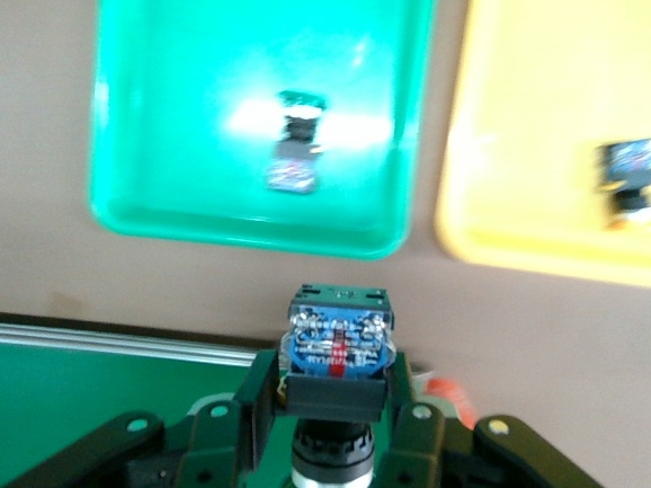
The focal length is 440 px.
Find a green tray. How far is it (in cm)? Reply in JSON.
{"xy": [211, 30], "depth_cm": 35.4}
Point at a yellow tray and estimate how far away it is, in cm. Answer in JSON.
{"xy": [591, 49], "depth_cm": 37.3}
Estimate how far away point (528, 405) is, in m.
0.407
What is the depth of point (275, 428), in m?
0.320
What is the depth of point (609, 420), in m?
0.414
